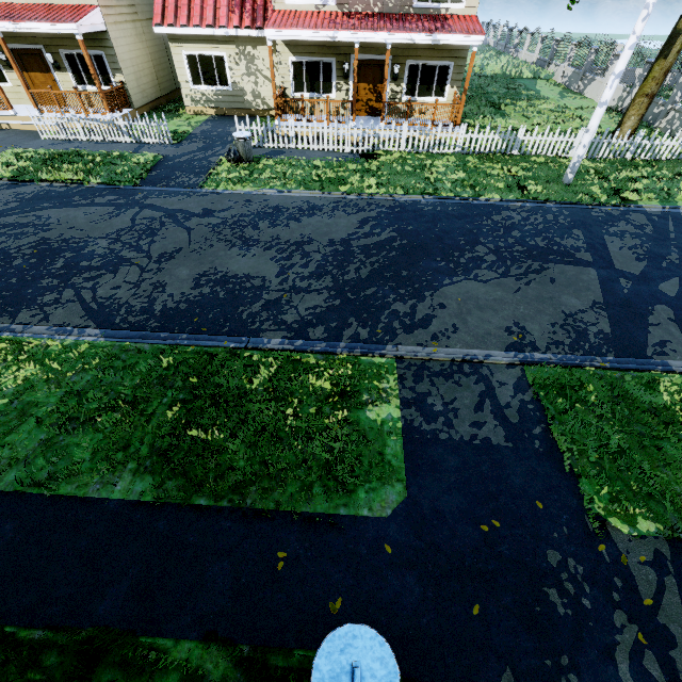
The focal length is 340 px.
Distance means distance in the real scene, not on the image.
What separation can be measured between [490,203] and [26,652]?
13.3 metres

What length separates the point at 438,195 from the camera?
36.5 ft

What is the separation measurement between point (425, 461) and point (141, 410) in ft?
13.9

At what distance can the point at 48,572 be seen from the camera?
12.2 feet

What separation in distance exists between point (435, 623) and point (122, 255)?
9.46 m

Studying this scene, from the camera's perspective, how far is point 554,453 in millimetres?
4828

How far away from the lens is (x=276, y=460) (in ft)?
15.4

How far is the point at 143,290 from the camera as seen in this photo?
7438 mm

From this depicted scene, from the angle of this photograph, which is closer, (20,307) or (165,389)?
(165,389)

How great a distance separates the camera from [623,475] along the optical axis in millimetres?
4621

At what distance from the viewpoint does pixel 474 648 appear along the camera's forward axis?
334 cm

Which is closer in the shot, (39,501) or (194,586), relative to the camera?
(194,586)

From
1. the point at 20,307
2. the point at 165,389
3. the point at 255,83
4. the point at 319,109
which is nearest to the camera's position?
the point at 165,389

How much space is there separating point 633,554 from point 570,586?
928 mm

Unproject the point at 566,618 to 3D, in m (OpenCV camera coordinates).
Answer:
(2.32, 2.86, 3.52)

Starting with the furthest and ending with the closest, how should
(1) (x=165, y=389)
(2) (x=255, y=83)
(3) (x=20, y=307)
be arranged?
1. (2) (x=255, y=83)
2. (3) (x=20, y=307)
3. (1) (x=165, y=389)

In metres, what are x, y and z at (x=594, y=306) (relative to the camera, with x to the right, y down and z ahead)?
(5.43, -0.74, 7.32)

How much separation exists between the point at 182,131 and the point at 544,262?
15.6 m

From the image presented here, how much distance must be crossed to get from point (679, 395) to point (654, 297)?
297cm

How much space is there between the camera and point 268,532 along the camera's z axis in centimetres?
403

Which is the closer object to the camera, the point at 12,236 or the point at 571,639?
the point at 571,639

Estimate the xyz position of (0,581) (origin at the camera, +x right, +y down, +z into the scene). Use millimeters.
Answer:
(-3647, 2574, 3652)

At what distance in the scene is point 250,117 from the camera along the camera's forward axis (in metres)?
16.8
